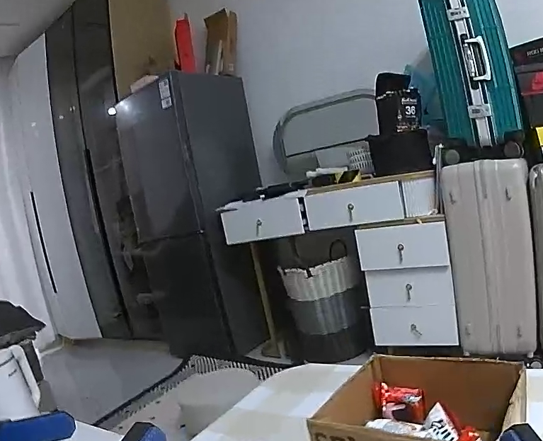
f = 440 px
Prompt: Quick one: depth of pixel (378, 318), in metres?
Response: Around 1.906 metres.

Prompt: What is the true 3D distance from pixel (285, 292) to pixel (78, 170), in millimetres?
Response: It comes to 1916 millimetres.

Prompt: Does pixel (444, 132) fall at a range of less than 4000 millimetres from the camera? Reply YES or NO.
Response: YES

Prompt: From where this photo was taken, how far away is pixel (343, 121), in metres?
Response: Pixel (343, 121) sits about 2.355 metres away.

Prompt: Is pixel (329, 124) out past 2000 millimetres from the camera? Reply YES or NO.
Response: YES

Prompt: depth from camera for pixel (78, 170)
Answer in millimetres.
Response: 3116 millimetres or so.

